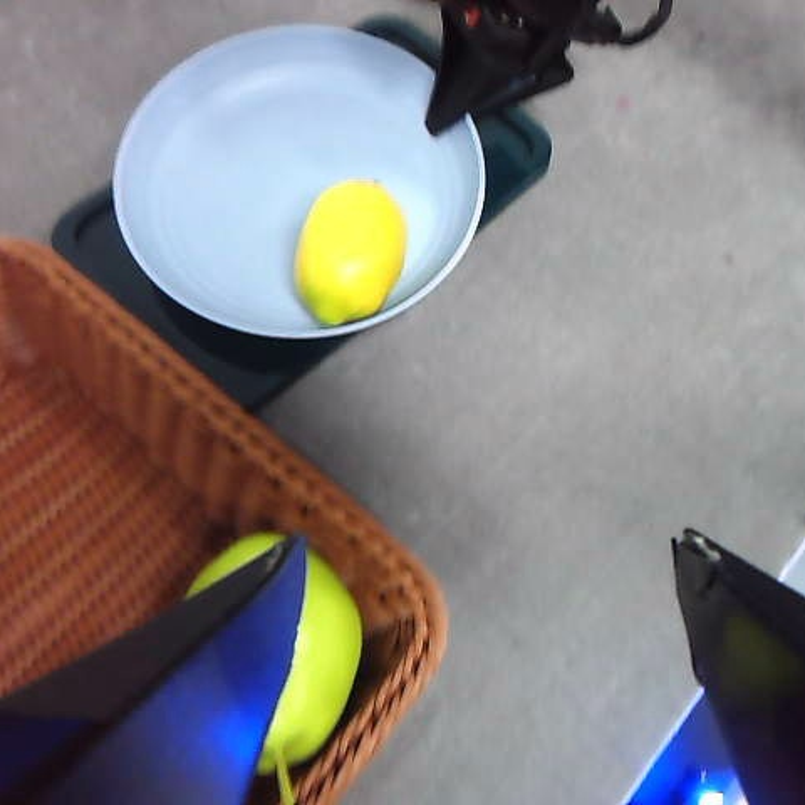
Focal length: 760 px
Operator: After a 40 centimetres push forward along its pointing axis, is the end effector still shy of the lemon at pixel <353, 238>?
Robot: No.
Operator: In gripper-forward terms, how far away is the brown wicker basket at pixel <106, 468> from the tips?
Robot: Measured along the approach axis, the fingertips are short of the brown wicker basket at pixel <106, 468> by 23.5 centimetres.
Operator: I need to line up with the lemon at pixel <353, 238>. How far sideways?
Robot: The lateral shift required before the jaws line up with the lemon at pixel <353, 238> is 7.3 centimetres left.
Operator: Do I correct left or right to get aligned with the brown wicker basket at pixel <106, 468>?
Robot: In this image, the brown wicker basket at pixel <106, 468> sits on the gripper's left.
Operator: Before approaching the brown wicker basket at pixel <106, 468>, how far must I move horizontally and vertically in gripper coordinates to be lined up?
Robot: The sideways and vertical offset from the gripper's axis to the brown wicker basket at pixel <106, 468> is 19.1 centimetres left and 9.0 centimetres down.
